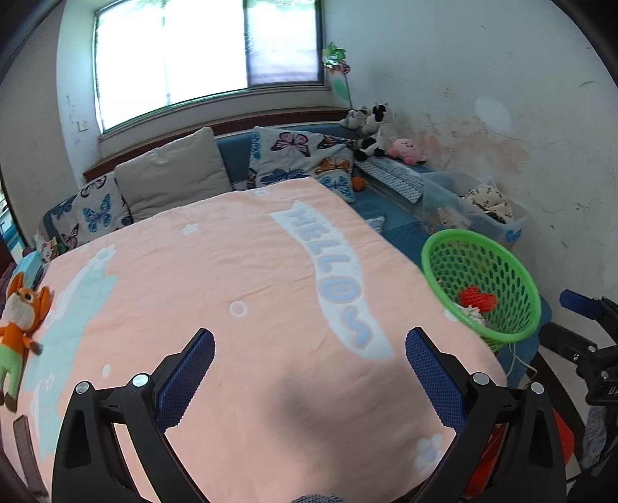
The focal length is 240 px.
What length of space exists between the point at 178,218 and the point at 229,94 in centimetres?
159.5

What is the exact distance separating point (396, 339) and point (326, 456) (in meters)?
0.16

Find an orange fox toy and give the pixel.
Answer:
(19, 325)

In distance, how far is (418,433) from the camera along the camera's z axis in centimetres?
17.5

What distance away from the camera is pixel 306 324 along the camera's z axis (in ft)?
0.95

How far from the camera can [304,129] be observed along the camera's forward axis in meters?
1.26

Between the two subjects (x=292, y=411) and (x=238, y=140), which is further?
(x=238, y=140)

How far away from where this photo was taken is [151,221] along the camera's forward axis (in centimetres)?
52.3

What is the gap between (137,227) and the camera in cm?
50.9

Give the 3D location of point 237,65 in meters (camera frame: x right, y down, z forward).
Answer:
(-0.586, -1.641, 1.405)

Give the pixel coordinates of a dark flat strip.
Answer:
(25, 444)

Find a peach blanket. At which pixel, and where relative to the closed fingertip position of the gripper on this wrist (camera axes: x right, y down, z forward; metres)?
(240,293), offset (-0.098, 0.009, 0.201)

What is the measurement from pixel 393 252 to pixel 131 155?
5.640 feet

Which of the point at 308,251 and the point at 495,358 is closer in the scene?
the point at 495,358

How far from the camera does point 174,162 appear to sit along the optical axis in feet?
3.19

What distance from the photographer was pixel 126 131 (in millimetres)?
1273

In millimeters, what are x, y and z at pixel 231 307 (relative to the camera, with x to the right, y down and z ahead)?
(-106, 60, 313)

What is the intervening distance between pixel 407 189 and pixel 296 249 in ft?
2.82

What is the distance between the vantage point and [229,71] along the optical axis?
55.68 inches

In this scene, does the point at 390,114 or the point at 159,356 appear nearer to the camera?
the point at 159,356
